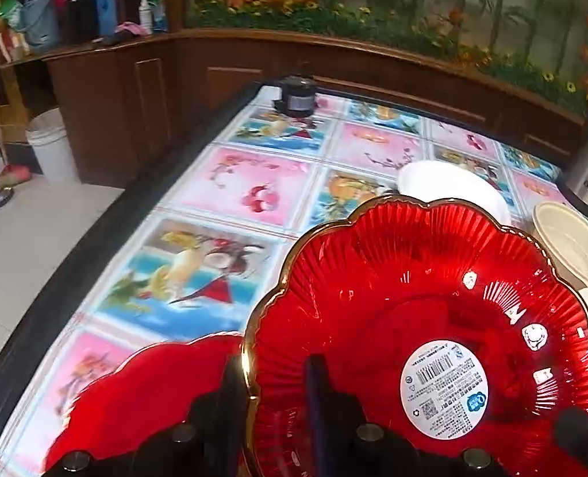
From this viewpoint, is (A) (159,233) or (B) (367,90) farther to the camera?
(B) (367,90)

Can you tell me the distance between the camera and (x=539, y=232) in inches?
12.81

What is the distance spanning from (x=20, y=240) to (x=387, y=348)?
5.773 feet

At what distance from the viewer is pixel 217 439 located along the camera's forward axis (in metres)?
0.07

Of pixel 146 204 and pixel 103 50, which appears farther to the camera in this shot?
pixel 103 50

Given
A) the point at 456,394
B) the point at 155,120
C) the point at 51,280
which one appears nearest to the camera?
the point at 456,394

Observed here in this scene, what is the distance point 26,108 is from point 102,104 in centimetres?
69.8

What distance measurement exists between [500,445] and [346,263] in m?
0.11

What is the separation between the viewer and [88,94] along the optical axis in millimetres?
1263

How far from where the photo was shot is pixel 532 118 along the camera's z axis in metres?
1.09

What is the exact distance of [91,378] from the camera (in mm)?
221

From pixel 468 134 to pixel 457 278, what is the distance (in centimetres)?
52.9

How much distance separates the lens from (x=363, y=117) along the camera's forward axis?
57.1cm

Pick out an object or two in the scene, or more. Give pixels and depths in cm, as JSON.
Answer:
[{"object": "table", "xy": [235, 184], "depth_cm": 40.5}, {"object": "small dark jar", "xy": [296, 95], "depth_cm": 52.6}, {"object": "white bucket", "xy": [48, 144], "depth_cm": 145.8}, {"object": "red scalloped plate", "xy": [425, 310], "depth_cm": 15.2}]

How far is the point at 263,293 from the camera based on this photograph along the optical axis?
0.969 feet

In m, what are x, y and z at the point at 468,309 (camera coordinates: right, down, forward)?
(0.084, 0.032, 0.153)

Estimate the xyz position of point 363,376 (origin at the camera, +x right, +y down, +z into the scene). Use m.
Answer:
(0.029, 0.055, 0.134)

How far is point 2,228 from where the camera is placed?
1.36m
